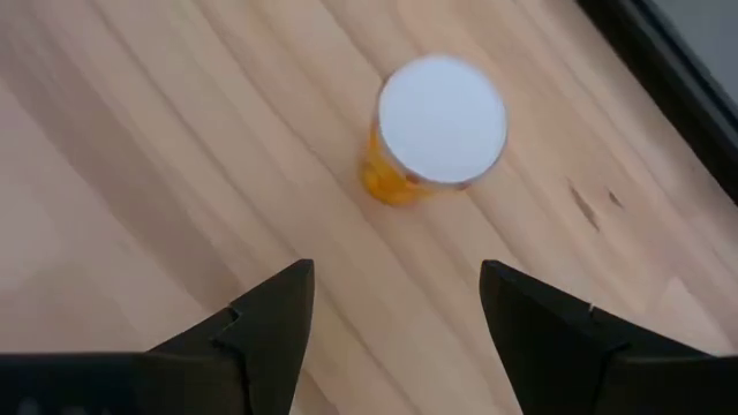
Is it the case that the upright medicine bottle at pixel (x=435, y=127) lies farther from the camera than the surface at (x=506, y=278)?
Yes
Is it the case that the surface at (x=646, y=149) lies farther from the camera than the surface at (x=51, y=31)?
Yes
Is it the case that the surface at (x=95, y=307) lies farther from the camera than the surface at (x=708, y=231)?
No
